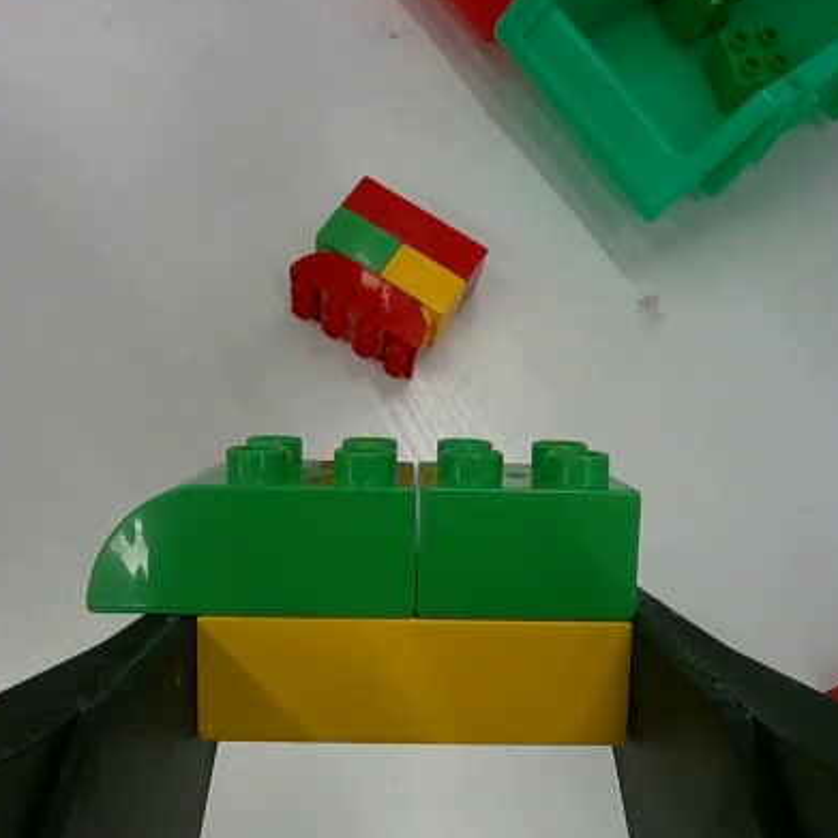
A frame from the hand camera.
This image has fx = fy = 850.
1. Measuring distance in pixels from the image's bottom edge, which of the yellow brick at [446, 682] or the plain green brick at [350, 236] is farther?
the plain green brick
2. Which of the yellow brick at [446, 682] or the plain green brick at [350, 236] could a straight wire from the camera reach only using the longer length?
the plain green brick
